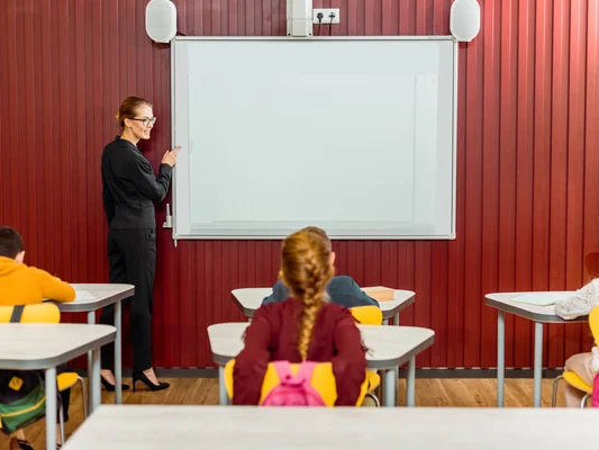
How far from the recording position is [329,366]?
1.79 metres

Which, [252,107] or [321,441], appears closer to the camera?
[321,441]

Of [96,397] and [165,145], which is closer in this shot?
[96,397]

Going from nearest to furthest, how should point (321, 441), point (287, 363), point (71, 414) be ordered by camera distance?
point (321, 441)
point (287, 363)
point (71, 414)

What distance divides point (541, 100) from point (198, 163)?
2.31m

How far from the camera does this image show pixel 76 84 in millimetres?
4269

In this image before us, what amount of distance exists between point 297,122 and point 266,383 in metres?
2.73

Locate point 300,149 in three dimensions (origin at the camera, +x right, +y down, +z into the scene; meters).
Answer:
(0.01, -0.50, 4.26)

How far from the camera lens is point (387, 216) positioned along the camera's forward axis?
4281 millimetres

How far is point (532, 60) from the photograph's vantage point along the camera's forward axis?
13.8ft

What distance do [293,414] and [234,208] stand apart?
2968 mm

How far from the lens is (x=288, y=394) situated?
68.4 inches

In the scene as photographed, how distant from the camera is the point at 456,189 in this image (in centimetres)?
427

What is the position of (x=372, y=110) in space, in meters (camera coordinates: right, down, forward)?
(0.48, -0.76, 4.24)

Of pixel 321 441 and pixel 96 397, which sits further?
pixel 96 397

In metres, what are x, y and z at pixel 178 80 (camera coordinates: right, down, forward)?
(-0.80, -0.95, 4.23)

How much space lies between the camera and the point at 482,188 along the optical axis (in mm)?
4267

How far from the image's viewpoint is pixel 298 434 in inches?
50.7

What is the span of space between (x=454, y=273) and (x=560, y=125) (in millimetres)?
1206

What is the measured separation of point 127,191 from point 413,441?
10.1 ft

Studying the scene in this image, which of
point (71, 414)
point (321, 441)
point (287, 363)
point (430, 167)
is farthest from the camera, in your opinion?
point (430, 167)

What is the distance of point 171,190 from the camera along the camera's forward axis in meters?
4.30

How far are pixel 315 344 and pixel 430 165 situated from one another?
2.49 metres
